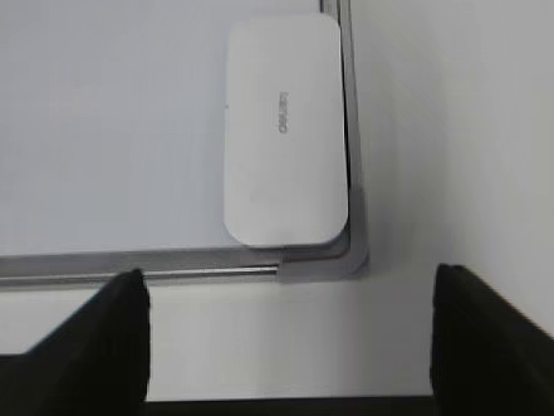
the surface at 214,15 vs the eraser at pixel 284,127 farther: the surface at 214,15
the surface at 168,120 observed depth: 36.0 cm
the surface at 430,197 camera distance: 33.7 cm
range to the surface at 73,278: 33.9 cm
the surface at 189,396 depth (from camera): 32.2 cm
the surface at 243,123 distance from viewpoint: 32.5 cm
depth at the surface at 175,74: 36.9 cm
